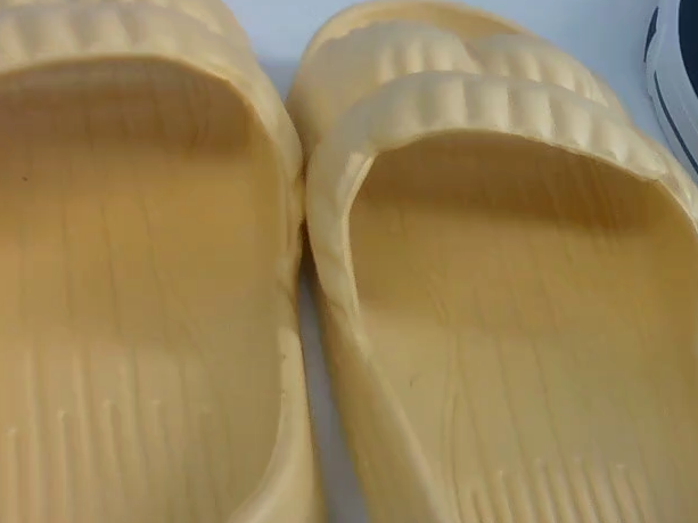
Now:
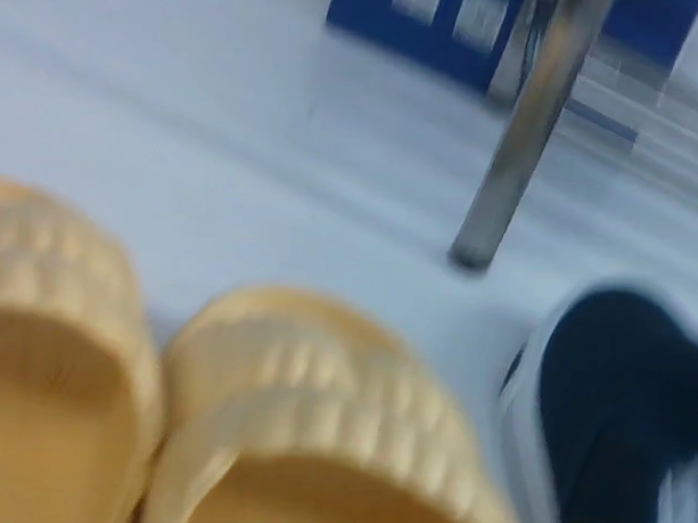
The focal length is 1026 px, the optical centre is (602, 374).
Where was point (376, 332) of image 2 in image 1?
[492, 18]
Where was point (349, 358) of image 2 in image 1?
[465, 44]
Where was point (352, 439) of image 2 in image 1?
[483, 109]
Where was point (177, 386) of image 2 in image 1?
[306, 112]
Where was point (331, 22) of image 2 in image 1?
out of view
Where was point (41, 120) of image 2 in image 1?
out of view
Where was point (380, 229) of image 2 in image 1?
out of view
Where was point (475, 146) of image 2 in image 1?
out of view
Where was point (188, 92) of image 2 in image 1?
out of view
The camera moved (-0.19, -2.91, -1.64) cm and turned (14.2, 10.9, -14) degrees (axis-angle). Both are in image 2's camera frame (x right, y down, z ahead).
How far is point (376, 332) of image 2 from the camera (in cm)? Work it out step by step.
In image 1: (492, 18)
Lens distortion: small
Corrected for the turn = (492, 18) rotated by (-14.2, -10.9, 14) degrees = (359, 238)
Shift in y = 238 - 332 = -94 px
Pixels from centre = 238 - 374 = -136 px
Depth = (focal length * move down - pixels from centre * move ahead) / shift = (1026 * (-2.91) - (-136) * (-1.64)) / (-94) = (-2985.66 - 223.04) / (-94) = -3208.7 / (-94) = 34.1 cm
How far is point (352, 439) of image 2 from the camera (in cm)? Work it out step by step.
In image 1: (483, 109)
Lens distortion: small
Corrected for the turn = (483, 109) rotated by (-14.2, -10.9, 14) degrees = (325, 318)
Shift in y = 318 - 439 = -121 px
Pixels from centre = 318 - 374 = -56 px
Depth = (focal length * move down - pixels from centre * move ahead) / shift = (1026 * (-2.91) - (-56) * (-1.64)) / (-121) = (-2985.66 - 91.84) / (-121) = -3077.5 / (-121) = 25.4 cm
